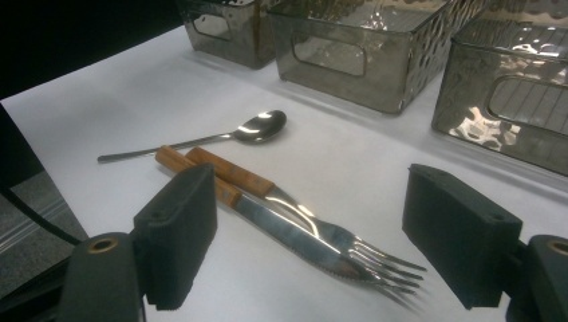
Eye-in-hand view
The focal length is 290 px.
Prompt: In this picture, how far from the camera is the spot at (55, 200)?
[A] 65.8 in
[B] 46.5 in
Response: [B] 46.5 in

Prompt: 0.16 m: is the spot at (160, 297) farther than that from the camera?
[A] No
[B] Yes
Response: [A] No

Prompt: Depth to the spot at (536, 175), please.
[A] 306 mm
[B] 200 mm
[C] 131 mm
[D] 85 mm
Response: [B] 200 mm

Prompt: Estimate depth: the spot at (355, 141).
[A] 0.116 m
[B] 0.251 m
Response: [B] 0.251 m

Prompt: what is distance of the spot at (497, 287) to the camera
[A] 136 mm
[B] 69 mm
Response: [B] 69 mm

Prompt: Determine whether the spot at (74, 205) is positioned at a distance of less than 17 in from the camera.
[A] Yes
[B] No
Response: [A] Yes

